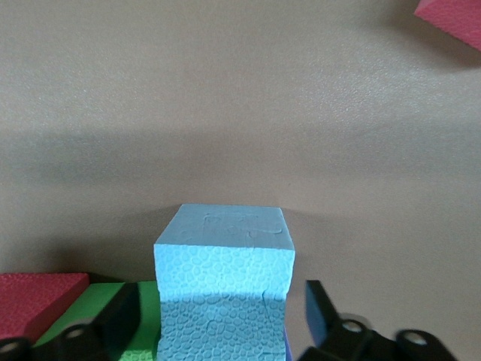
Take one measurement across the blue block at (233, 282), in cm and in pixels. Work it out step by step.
Physical size ≈ 5.7 cm
Endpoints: (157, 282), (289, 283)
Apparent size = √((289 − 157)² + (283 − 282)²) = 132 px
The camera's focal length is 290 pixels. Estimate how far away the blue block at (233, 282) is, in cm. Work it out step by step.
Distance = focal length × physical size ÷ apparent size = 290 × 5.7 ÷ 132 = 12.5 cm
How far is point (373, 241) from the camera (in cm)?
18.2
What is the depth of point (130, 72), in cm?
16.3
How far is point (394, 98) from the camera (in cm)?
16.4
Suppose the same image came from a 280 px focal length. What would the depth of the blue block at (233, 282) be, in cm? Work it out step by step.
Distance = focal length × physical size ÷ apparent size = 280 × 5.7 ÷ 132 = 12.1 cm
